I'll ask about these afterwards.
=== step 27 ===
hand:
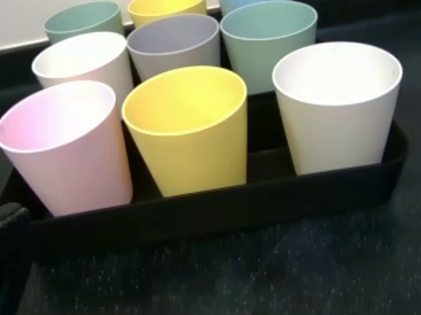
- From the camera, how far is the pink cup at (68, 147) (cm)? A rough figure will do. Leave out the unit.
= 25
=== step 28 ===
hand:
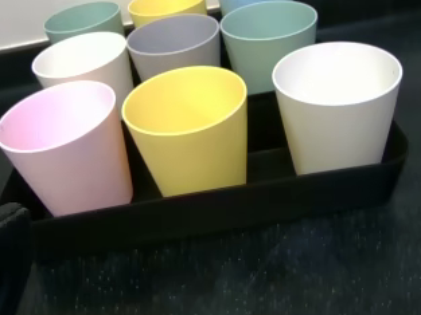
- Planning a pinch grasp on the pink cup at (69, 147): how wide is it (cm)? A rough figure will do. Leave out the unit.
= 7
